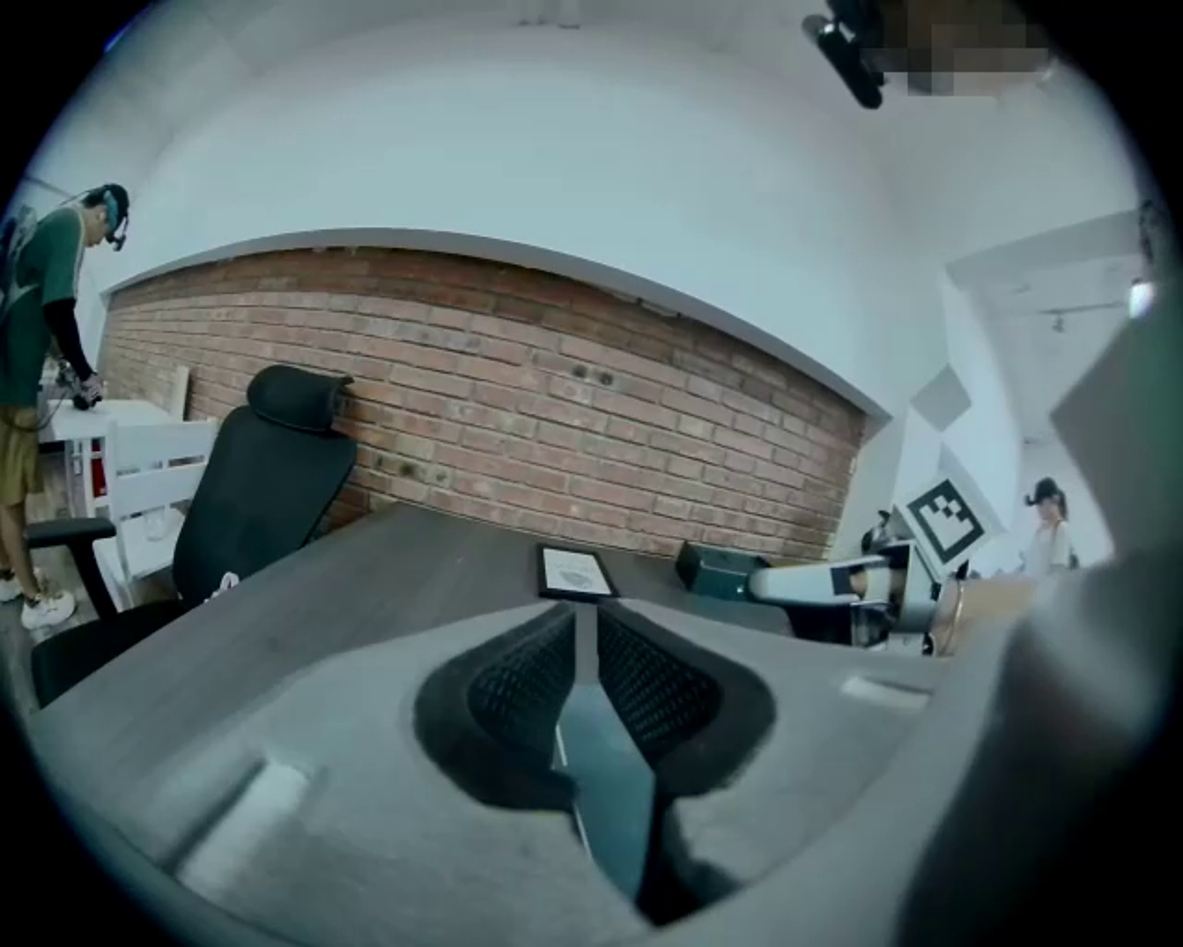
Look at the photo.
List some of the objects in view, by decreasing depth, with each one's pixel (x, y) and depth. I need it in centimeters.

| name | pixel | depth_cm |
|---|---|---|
| dark green box | [719, 574] | 58.3 |
| black framed tablet | [562, 574] | 53.1 |

